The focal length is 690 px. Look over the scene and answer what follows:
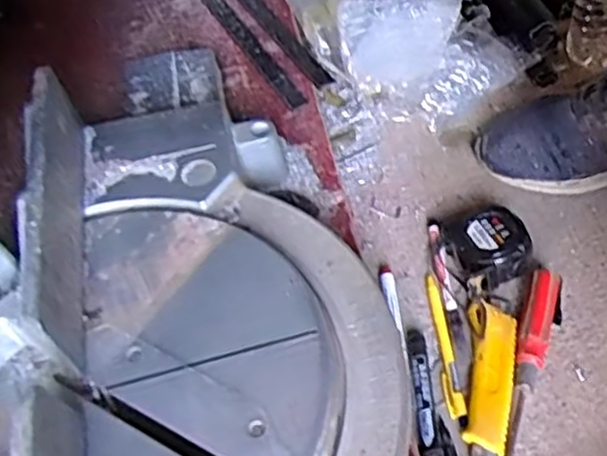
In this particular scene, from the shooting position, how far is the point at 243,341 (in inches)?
18.22

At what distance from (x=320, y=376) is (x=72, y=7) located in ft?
1.820

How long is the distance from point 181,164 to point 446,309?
0.785 feet

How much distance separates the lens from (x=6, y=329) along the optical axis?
18.64 inches

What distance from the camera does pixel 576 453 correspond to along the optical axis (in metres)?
0.487

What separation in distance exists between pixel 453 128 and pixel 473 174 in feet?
0.227

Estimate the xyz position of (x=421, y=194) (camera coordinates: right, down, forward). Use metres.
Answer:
(0.115, -0.032, 0.652)

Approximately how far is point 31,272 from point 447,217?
34.6cm

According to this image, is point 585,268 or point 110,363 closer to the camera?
point 110,363

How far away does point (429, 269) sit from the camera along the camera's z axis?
1.971ft

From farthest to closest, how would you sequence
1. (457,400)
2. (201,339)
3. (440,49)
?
(440,49)
(457,400)
(201,339)

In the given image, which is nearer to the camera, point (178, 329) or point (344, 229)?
point (178, 329)

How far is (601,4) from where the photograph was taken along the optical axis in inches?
25.67

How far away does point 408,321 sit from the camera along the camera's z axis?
573 millimetres

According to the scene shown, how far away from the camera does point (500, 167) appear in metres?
0.632

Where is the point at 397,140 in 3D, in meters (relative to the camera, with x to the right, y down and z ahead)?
(0.098, -0.089, 0.693)

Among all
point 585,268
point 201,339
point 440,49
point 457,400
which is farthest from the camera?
point 440,49

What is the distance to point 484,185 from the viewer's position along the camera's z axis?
0.642 meters

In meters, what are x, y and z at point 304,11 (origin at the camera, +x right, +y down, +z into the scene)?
(0.007, -0.218, 0.709)

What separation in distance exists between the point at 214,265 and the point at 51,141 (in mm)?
135

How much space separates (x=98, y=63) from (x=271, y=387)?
44.3 cm

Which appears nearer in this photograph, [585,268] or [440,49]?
[585,268]

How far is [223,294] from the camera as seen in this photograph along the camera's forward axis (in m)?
0.486
